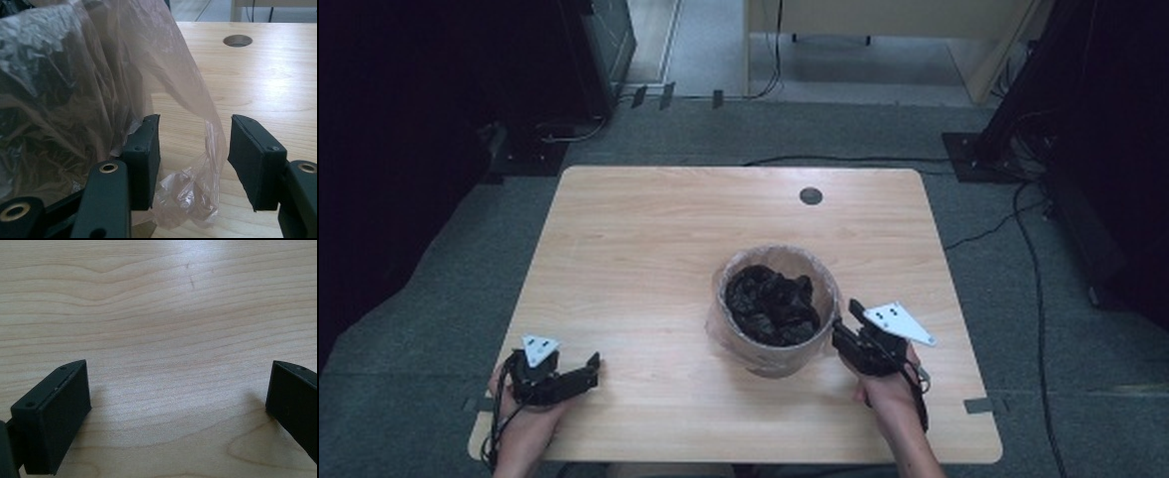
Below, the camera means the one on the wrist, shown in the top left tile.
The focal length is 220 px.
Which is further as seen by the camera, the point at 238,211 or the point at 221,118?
the point at 221,118

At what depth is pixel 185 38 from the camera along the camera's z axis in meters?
0.40

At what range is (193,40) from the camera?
39.5cm

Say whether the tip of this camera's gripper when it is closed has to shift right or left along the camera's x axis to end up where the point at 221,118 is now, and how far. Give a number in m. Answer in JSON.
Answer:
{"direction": "right", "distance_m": 0.053}

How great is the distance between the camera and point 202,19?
7.021 ft

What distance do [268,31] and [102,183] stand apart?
420 millimetres

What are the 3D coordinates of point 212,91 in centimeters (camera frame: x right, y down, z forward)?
(7.1, -3.6, 27.6)

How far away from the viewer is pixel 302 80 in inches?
10.31

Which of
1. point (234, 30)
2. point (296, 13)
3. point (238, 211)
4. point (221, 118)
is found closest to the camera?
point (238, 211)

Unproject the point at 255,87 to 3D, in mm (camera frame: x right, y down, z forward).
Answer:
(125, -40, 268)

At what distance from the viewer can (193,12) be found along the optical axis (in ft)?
7.59

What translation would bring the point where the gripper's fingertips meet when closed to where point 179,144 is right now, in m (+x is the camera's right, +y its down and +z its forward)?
(0.003, 0.020, 0.112)

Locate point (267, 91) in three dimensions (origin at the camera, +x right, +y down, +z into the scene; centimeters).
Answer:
(13.7, -3.4, 25.8)

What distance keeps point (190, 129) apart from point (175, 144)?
2.5cm

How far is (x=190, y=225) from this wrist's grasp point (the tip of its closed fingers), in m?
0.09

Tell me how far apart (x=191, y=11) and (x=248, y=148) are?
2.58 meters

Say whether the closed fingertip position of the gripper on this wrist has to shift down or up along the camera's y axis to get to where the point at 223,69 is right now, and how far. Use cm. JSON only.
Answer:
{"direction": "up", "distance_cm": 7.8}

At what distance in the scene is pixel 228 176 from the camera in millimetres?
186

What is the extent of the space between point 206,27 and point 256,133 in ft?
1.32

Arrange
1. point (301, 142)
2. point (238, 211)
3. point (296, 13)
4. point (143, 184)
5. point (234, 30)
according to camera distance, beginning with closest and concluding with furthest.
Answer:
point (143, 184) < point (238, 211) < point (301, 142) < point (234, 30) < point (296, 13)

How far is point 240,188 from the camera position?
0.579ft

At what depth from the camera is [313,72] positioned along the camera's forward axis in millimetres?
270

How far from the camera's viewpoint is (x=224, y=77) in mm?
294

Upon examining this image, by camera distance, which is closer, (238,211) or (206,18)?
(238,211)

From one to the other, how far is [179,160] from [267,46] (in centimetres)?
25.8

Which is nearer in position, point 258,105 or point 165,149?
point 165,149

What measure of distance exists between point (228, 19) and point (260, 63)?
2021 millimetres
